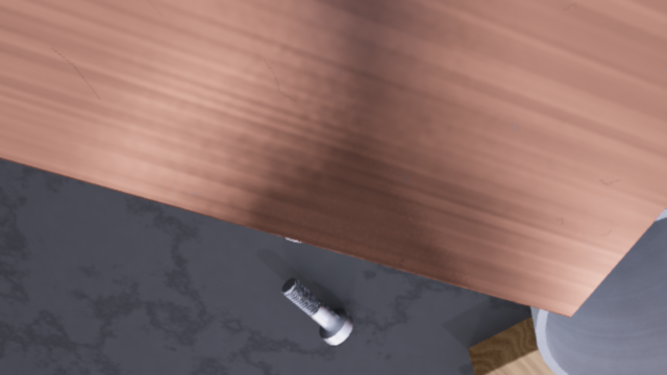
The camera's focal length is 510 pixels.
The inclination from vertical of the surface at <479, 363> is 0 degrees.
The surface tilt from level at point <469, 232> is 0 degrees.
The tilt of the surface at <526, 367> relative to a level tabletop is 0 degrees.
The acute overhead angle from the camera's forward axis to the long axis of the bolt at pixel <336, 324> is 41 degrees.
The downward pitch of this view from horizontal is 57 degrees.
